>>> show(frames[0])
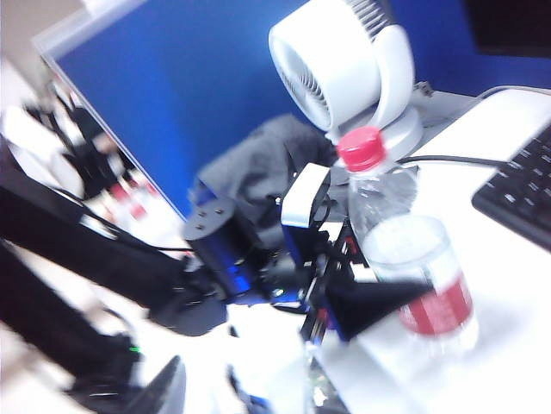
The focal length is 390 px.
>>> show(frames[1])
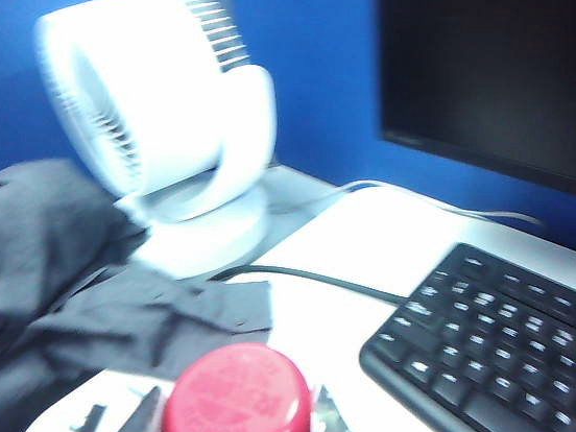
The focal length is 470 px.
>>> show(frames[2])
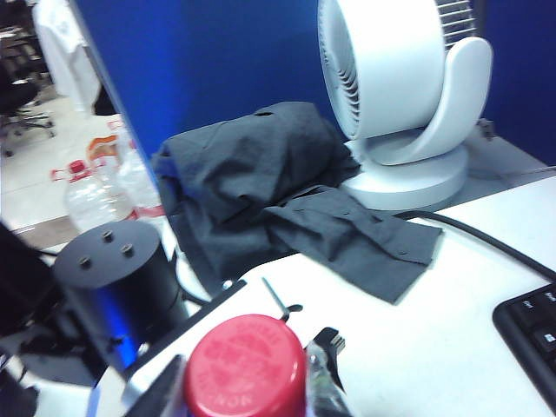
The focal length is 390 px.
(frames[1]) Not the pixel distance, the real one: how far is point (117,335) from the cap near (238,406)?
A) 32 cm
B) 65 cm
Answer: A
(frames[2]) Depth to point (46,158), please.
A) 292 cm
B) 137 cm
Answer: A
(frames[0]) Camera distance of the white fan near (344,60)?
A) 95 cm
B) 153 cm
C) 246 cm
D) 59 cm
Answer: D
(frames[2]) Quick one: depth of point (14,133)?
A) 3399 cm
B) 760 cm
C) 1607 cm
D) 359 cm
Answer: D
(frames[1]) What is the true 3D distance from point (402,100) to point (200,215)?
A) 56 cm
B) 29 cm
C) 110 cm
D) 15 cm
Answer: B
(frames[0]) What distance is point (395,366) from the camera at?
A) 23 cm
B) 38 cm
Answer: B
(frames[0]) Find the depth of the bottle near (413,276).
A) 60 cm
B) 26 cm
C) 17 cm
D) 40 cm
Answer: B
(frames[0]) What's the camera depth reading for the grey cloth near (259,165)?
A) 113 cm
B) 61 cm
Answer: B
